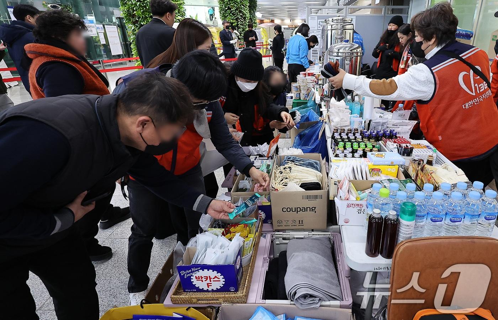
In terms of distance to the camera, between the white plastic crate near column 424, row 155 and the gray folded blanket the larger belongs to the white plastic crate.
The open cardboard box near column 300, row 203 measures 30 centimeters across.
In camera coordinates, the black trousers near column 149, row 225 has a depth of 186 centimeters.
The true width of the black trousers near column 149, row 225 is 36 centimeters.
